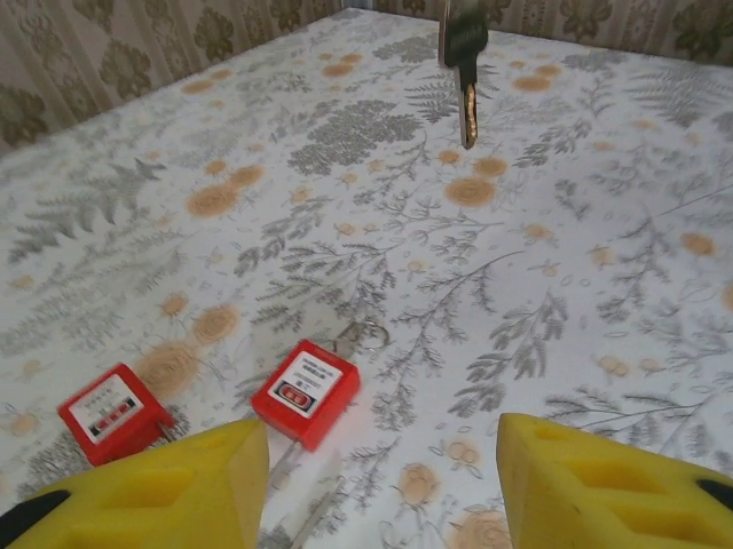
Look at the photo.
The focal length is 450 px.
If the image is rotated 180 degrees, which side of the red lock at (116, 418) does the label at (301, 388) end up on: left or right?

left

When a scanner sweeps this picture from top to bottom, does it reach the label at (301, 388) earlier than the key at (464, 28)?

no

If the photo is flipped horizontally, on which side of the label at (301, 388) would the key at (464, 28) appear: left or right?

left

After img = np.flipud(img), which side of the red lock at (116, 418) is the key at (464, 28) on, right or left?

right

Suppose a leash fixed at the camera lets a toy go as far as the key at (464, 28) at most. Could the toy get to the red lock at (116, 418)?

no

